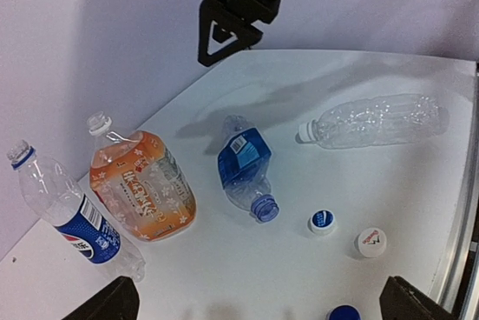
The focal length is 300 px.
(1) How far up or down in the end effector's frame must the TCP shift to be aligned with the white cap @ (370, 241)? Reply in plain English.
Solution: The gripper's vertical error to the white cap @ (370, 241), expressed in its own frame, is 12.8 cm down.
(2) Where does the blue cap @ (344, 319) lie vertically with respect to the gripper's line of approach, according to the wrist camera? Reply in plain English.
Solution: Shift 16.4 cm down to line up.
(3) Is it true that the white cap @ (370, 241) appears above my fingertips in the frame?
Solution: Yes.
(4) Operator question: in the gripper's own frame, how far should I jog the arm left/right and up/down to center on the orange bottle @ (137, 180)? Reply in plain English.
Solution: Move the gripper 15.2 cm left and 9.8 cm down.
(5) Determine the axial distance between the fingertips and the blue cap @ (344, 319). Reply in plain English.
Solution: Approx. 8.7 cm.
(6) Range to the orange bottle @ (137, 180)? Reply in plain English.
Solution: Depth: 34.7 cm.
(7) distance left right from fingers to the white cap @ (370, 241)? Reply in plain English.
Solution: My estimate is 12.0 cm right.
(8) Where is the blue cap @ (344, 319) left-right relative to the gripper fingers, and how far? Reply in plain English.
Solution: 8.1 cm right, approximately.
